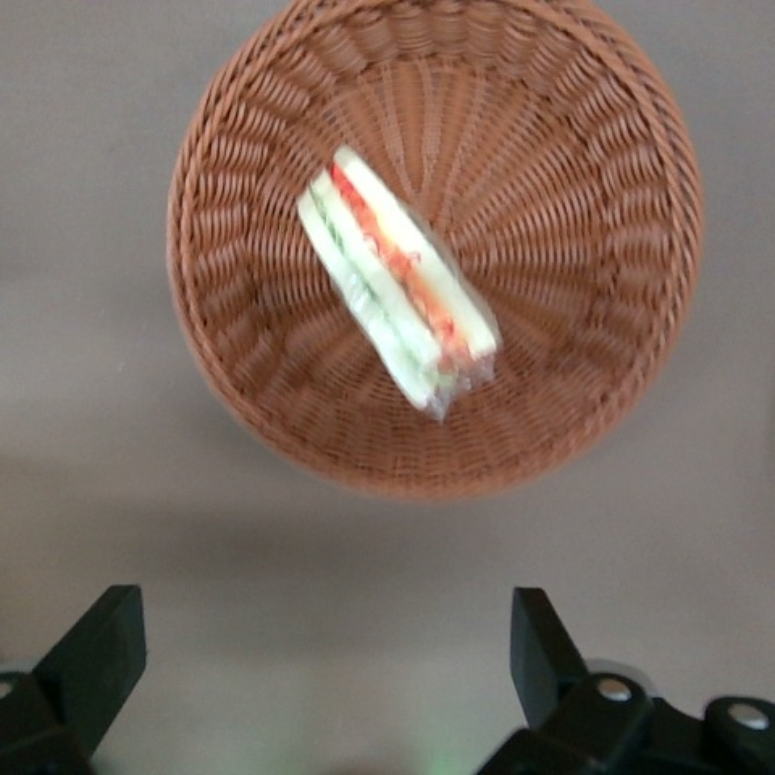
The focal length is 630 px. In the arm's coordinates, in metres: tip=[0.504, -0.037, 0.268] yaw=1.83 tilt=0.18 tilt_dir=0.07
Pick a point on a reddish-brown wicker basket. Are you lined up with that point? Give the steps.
Reddish-brown wicker basket: at (515, 120)
Spot straight below the gripper: (371, 343)
Error right in the image ≈ 0.084 m
Error up in the image ≈ 0.132 m
Image right, in the arm's axes = (cos(yaw), sin(yaw)) = (cos(1.83), sin(1.83)) = (-0.256, 0.967)
Image up, in the arm's axes = (-sin(yaw), cos(yaw)) = (-0.967, -0.256)
Move = error right * image right + error up * image up = 0.084 * (-0.256, 0.967) + 0.132 * (-0.967, -0.256) = (-0.149, 0.047) m
Target = tip + move = (0.504, -0.037) + (-0.149, 0.047) = (0.355, 0.010) m
Distance to move = sqrt((-0.149)^2 + 0.047^2) = 0.156 m
Lined up (within 0.02 m)? 0.156 >= 0.02, so no
